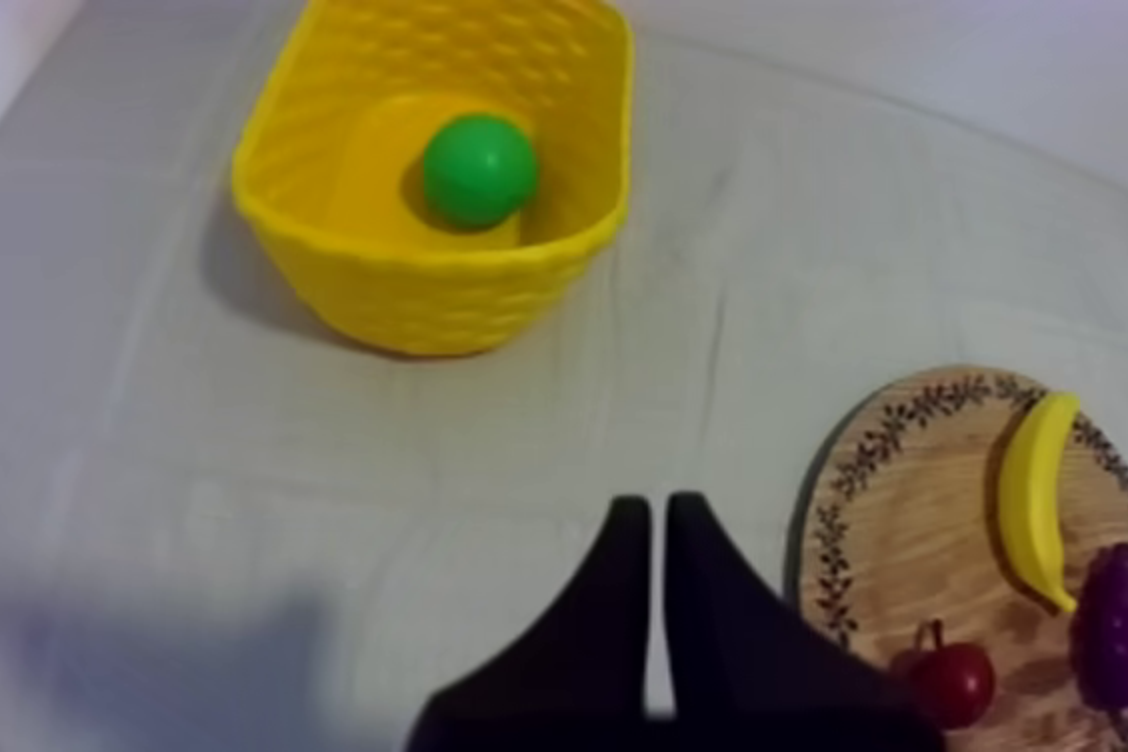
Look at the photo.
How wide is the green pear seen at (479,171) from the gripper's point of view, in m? 0.07 m
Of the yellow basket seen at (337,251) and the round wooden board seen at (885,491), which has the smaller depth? The yellow basket
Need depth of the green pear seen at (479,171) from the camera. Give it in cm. 43 cm
